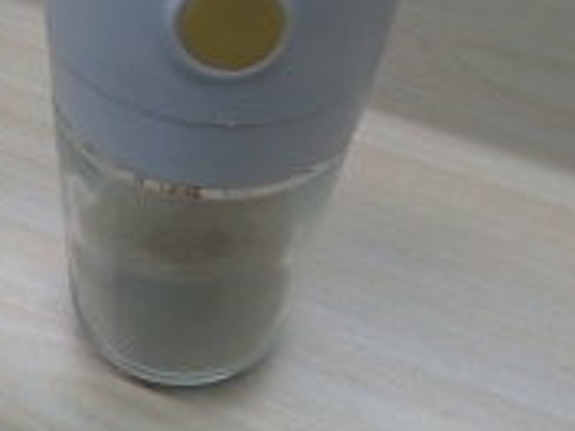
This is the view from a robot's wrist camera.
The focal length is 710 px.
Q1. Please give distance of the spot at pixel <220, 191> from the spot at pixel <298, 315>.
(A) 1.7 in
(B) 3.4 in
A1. B

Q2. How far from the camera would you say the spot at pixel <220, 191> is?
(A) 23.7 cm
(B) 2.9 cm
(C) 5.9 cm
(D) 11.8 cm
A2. D

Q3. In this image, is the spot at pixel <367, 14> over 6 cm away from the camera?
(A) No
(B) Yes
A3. B

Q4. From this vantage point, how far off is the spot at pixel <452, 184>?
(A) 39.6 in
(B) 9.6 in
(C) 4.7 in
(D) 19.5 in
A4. B

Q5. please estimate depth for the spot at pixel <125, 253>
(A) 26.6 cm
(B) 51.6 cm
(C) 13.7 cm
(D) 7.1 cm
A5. C

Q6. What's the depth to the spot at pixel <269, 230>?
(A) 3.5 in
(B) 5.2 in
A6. B

